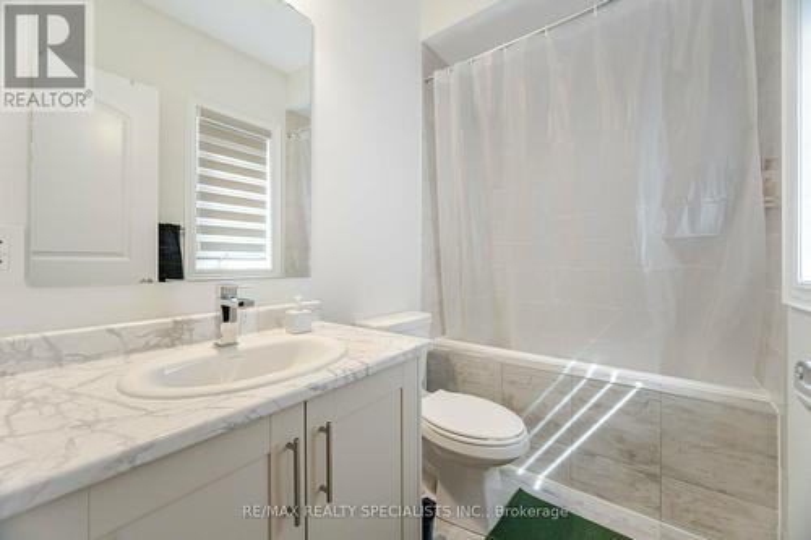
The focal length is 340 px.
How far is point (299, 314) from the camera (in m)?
1.134
